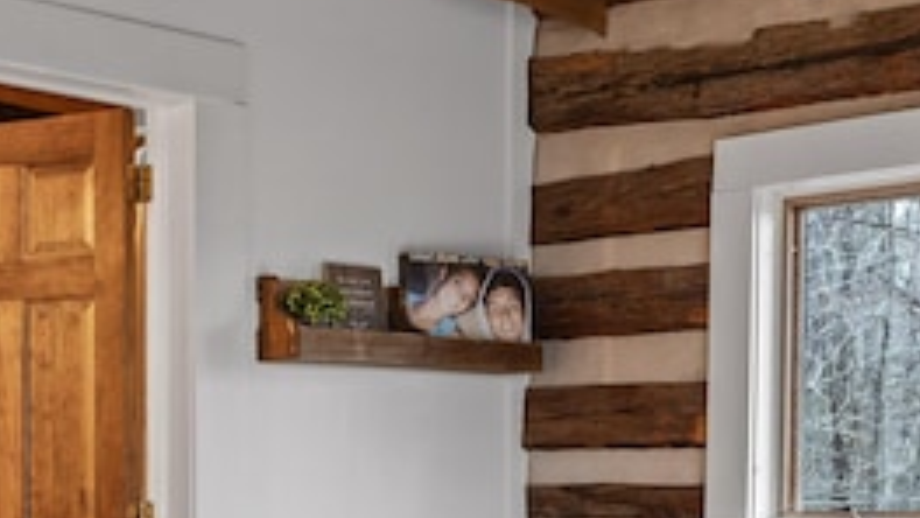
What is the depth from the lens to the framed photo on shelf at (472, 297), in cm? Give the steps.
Edge pixels: (395, 292), (534, 302)
Physical size across the line of sight ≈ 35.8 cm
Size in the image = √((534 − 395)² + (302 − 292)²) = 139 px
Focal length ≈ 2100 px
Depth = focal length × physical size ÷ size in the image = 2100 × 35.8 ÷ 139 = 540.9 cm
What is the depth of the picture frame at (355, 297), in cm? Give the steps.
Edge pixels: (319, 275), (384, 275)
Physical size across the line of sight ≈ 16.2 cm
Size in the image = 384 − 319 = 65 px
Depth = focal length × physical size ÷ size in the image = 2100 × 16.2 ÷ 65 = 523.4 cm
